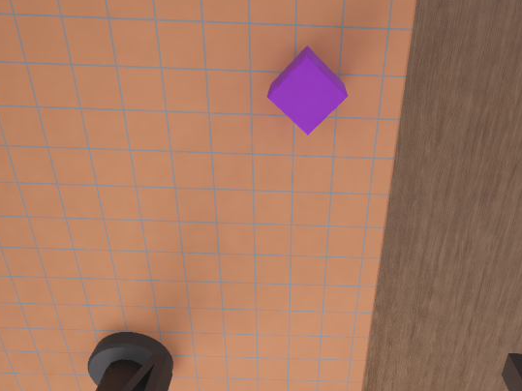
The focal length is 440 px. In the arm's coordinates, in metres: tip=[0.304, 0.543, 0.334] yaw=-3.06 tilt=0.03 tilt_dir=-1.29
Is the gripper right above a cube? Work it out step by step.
Cube: pixel (307, 91)
Going straight down, the gripper lands at: (318, 109)
Offset right in the picture ≈ -0.009 m
Offset up in the picture ≈ 0.025 m
Picture right, in the arm's axes = (cos(yaw), sin(yaw)) = (cos(-3.06), sin(-3.06)) = (-0.997, -0.082)
Picture up, in the arm's axes = (-sin(yaw), cos(yaw)) = (0.082, -0.997)
Move = offset right * picture right + offset up * picture up = -0.009 * (-0.997, -0.082) + 0.025 * (0.082, -0.997) = (0.011, -0.024) m
Goal = tip + move = (0.304, 0.543) + (0.011, -0.024) = (0.315, 0.519) m
Distance to move = sqrt(0.011^2 + (-0.024)^2) = 0.026 m
Lined up (within 0.02 m)? 0.026 >= 0.02, so no
